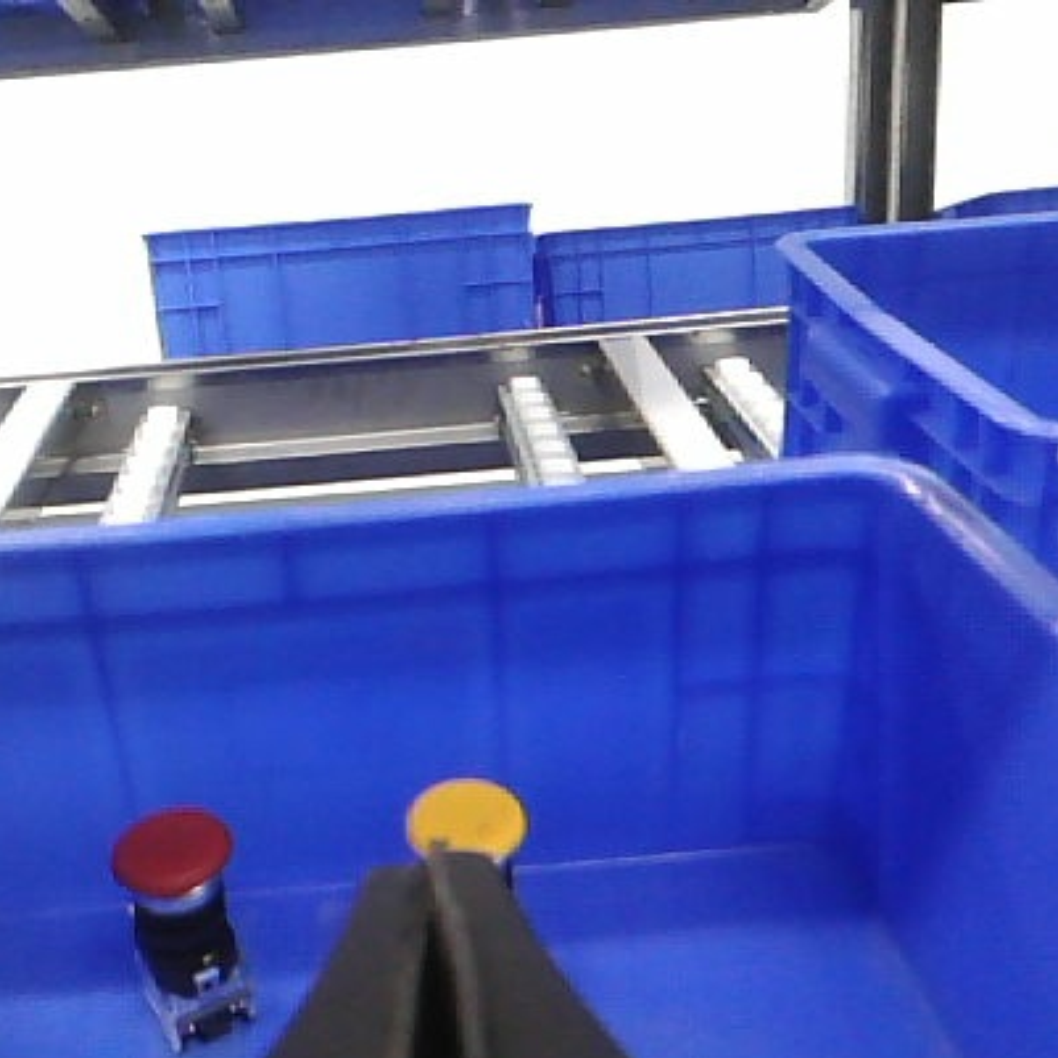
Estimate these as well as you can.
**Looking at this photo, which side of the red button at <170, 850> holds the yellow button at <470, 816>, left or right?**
right

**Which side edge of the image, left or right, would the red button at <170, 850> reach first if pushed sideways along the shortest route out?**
left

